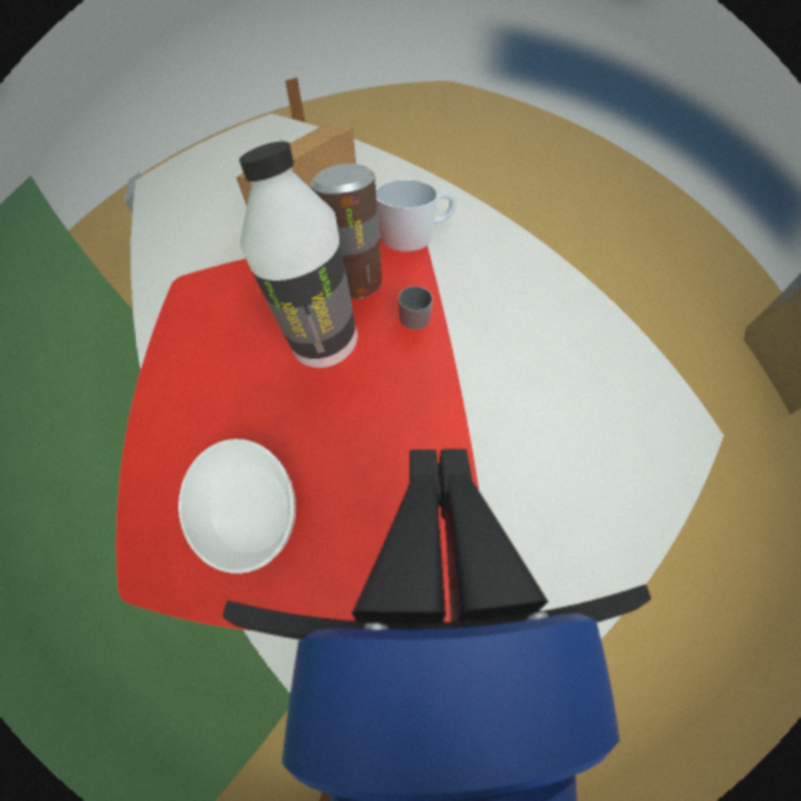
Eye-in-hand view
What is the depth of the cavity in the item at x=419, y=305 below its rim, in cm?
2.7

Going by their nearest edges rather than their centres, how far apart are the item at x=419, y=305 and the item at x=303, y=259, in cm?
4.3

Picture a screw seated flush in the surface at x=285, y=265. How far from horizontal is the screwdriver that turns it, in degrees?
0

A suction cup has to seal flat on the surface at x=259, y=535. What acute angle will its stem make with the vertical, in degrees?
0

